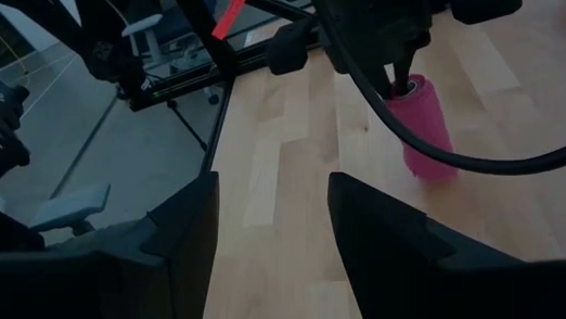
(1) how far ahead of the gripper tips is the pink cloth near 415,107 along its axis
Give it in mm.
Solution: Looks like 204 mm.
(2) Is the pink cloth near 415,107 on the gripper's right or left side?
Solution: Right.
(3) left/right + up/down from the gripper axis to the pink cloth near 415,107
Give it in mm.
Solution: The gripper should go 147 mm to the right and 40 mm down.
